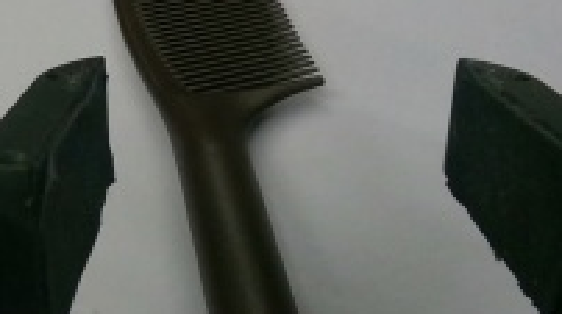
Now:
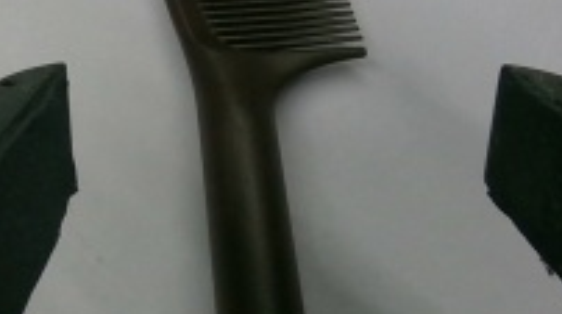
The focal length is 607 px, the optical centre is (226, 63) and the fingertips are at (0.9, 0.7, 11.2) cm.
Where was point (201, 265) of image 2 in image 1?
[194, 301]
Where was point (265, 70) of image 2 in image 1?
[233, 107]
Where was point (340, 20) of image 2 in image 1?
[297, 58]
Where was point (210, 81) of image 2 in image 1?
[182, 122]
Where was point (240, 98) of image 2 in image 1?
[211, 129]
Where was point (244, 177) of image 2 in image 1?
[220, 194]
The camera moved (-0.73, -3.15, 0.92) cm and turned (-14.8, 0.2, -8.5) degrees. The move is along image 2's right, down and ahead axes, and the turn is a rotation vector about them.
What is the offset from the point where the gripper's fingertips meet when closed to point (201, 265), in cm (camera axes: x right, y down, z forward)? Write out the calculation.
Match in image 1: (194, 301)
Lens distortion: small
With the camera's turn undone = (194, 301) rotated by (14.8, -0.2, 8.5) degrees = (172, 127)
Disparity in y = 127 − 265 = -138 px
Pixels from centre = 127 − 63 = 64 px
Depth = (focal length × move down − pixels from centre × move ahead) ÷ disparity = (607 × (-3.15) − 64 × 0.92) ÷ (-138) = (-1912.05 − 58.88) ÷ (-138) = -1970.93 ÷ (-138) = 14.3 cm
Right of the camera = (x − centre x) × depth ÷ focal length = (201 − 226) × 14.3 ÷ 607 = -0.6 cm
Down from the camera = (y − centre y) × depth ÷ focal length = (265 − 63) × 14.3 ÷ 607 = 4.8 cm
From the fingertips = (right, down, depth) − fingertips = (-0.6, 4.8, 14.3) − (0.9, 0.7, 11.2) = (-1.5, 4.1, 3.1) cm
Would closing now pinch that exact spot? no
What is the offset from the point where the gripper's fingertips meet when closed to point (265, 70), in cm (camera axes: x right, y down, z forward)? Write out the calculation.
Match in image 1: (233, 107)
Lens distortion: small
With the camera's turn undone = (233, 107) rotated by (14.8, -0.2, 8.5) degrees = (236, -50)
Disparity in y = -50 − 70 = -120 px
Pixels from centre = -50 − 63 = -113 px
Depth = (focal length × move down − pixels from centre × move ahead) ÷ disparity = (607 × (-3.15) − (-113) × 0.92) ÷ (-120) = (-1912.05 − (-103.96)) ÷ (-120) = -1808.09 ÷ (-120) = 15.1 cm
Right of the camera = (x − centre x) × depth ÷ focal length = (265 − 226) × 15.1 ÷ 607 = 1.0 cm
Down from the camera = (y − centre y) × depth ÷ focal length = (70 − 63) × 15.1 ÷ 607 = 0.2 cm
From the fingertips = (right, down, depth) − fingertips = (1.0, 0.2, 15.1) − (0.9, 0.7, 11.2) = (0.1, -0.5, 3.9) cm
Would closing now pinch that exact spot? no
